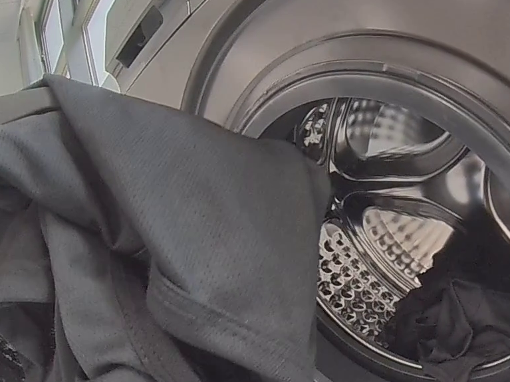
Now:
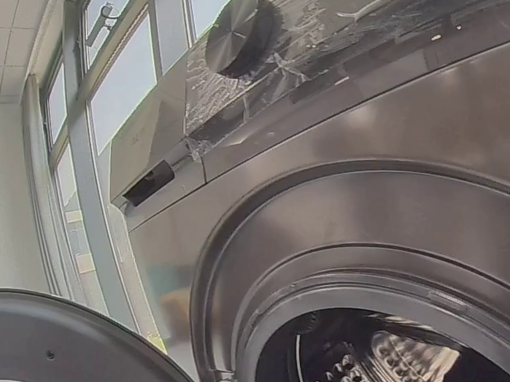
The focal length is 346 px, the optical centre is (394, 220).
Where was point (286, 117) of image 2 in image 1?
out of view
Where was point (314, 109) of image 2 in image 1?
out of view
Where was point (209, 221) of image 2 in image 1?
[193, 53]
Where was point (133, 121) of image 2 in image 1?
out of view
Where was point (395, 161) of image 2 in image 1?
out of view
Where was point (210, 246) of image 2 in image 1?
[193, 78]
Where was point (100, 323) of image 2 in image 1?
hidden
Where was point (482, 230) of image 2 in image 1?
out of view
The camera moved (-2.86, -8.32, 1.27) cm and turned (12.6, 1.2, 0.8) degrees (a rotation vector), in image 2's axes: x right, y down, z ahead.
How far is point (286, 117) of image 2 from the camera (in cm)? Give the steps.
Match in image 1: out of view, so can't triangulate
Depth ≈ 20.1 cm
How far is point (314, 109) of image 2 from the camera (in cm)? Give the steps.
Match in image 1: out of view, so can't triangulate
Depth ≈ 19.1 cm
